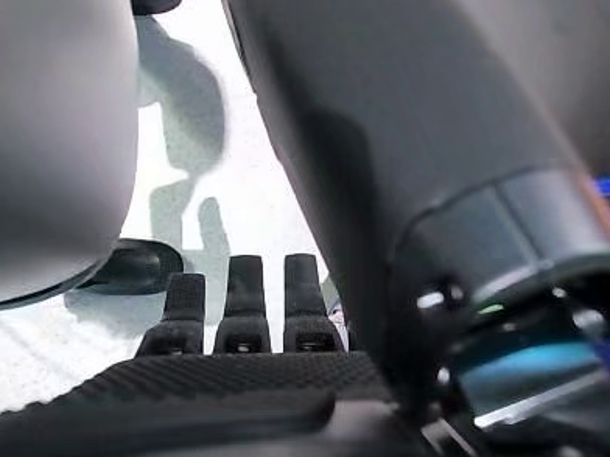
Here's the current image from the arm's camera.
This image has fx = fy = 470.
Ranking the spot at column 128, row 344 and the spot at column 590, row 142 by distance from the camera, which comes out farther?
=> spot at column 128, row 344
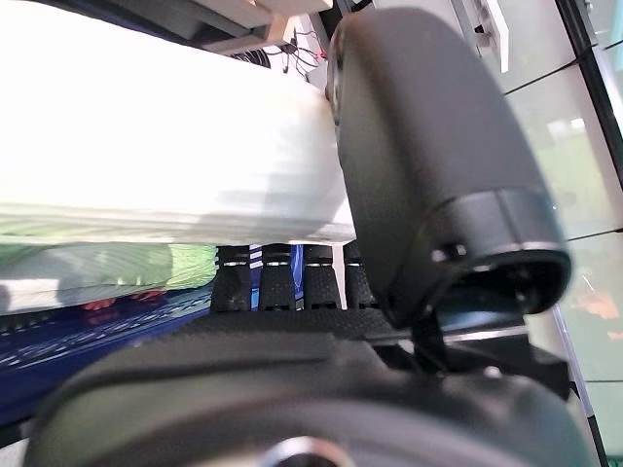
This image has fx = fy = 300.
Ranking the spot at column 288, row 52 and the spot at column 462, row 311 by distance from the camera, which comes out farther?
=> spot at column 288, row 52
